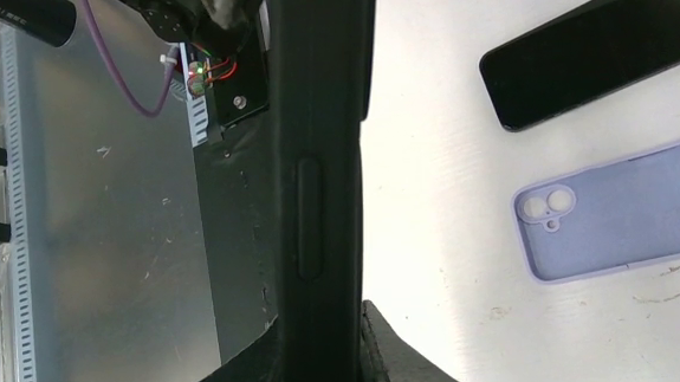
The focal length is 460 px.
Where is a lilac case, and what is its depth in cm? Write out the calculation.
Location: (640, 209)
Endpoints: (610, 163), (638, 266)
Apparent size = √((638 - 610)² + (266 - 163)²) = 107 px
Actual size ≈ 7.5 cm
Depth = focal length × actual size / apparent size = 460 × 7.5 / 107 = 32.2 cm
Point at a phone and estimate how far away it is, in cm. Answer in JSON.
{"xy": [651, 25], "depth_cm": 31.7}
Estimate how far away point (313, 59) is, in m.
0.062
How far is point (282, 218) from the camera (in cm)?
6.8
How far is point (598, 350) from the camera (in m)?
0.318
